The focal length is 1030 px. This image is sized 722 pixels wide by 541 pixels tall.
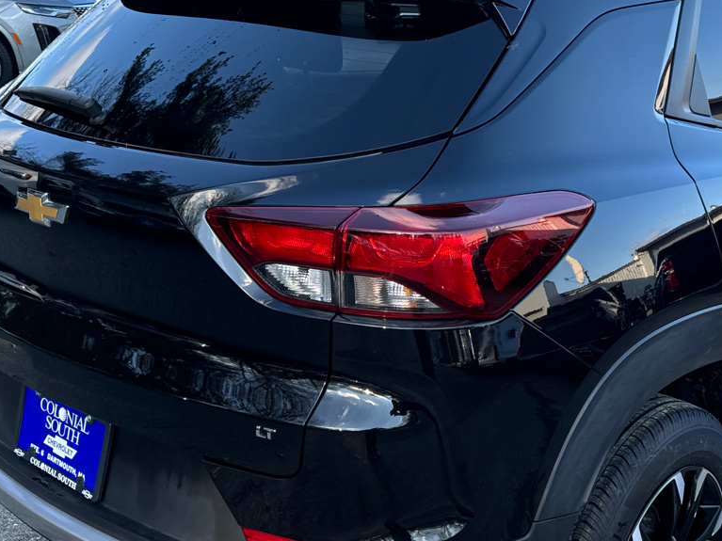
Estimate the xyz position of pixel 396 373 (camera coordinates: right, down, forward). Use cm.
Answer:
(6, 18, 180)

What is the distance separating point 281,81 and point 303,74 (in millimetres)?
50

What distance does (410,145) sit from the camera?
1888mm

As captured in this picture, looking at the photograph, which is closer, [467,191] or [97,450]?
[467,191]

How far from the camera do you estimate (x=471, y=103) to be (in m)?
1.93

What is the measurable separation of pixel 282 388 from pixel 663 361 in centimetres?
82

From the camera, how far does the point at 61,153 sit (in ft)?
7.55

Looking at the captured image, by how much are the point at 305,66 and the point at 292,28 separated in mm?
128

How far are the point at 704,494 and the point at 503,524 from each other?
0.76 m

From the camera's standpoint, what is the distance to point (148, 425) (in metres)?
2.09

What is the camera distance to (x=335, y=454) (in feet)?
6.05

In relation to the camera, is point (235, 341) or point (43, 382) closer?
point (235, 341)

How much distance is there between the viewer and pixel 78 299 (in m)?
2.20

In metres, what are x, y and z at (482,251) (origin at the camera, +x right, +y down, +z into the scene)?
(0.22, -0.03, 1.81)

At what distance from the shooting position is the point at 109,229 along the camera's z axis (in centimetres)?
210

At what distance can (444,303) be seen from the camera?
1.80 m

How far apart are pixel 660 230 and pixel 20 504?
1.54 meters

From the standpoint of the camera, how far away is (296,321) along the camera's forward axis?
6.06 ft

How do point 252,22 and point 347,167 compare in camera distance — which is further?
point 252,22

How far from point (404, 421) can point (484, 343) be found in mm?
197

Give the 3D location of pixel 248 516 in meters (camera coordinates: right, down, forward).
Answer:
(-0.21, 0.46, 1.98)
